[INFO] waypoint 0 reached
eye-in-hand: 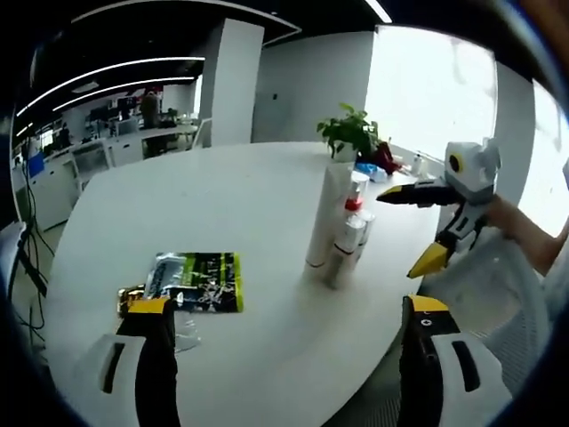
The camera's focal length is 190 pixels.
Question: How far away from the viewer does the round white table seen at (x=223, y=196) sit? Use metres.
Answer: 0.509 meters

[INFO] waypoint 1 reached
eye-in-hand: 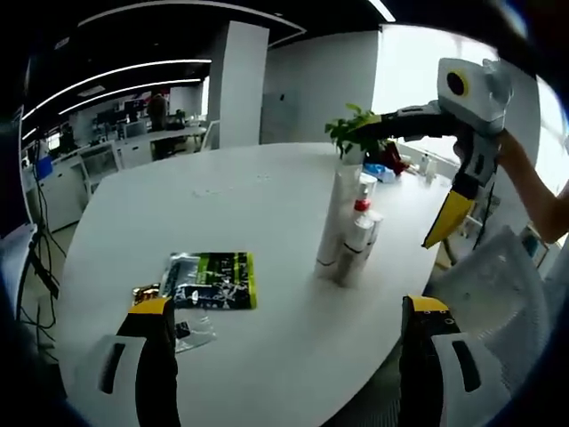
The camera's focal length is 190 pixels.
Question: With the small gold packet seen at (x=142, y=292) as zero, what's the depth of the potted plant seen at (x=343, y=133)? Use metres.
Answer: 0.747 meters

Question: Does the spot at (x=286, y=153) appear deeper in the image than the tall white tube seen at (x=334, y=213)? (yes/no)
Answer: yes

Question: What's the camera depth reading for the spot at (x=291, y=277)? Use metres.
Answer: 0.301 meters

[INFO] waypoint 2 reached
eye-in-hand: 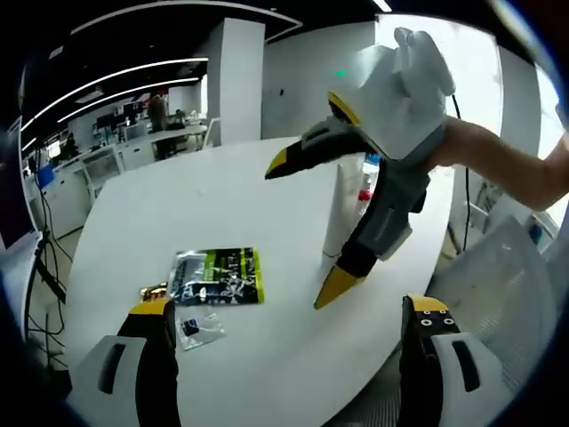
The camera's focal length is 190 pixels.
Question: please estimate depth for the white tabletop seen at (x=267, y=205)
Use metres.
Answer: 0.482 meters

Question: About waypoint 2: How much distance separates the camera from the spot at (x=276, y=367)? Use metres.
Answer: 0.167 meters

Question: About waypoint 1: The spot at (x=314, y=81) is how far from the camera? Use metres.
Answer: 2.478 meters

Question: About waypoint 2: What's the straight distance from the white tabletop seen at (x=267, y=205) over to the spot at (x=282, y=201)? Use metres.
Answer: 0.043 meters

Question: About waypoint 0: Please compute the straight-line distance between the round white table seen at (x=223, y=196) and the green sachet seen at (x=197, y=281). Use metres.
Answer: 0.301 meters

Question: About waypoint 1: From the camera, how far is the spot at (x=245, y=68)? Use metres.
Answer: 2.195 meters

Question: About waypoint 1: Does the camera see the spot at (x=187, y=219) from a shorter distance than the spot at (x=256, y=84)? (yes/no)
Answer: yes

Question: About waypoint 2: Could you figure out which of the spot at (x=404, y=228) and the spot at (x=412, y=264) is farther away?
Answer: the spot at (x=412, y=264)

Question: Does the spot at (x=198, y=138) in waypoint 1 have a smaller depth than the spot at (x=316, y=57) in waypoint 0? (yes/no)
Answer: no

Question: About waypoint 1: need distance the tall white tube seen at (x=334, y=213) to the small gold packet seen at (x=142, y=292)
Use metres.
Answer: 0.326 meters

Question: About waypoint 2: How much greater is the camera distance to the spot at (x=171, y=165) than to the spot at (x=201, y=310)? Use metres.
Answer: 0.552 meters

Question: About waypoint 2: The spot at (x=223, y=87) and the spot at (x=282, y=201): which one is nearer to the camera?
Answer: the spot at (x=282, y=201)

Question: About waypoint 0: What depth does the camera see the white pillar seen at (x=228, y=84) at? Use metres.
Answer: 2.214 meters

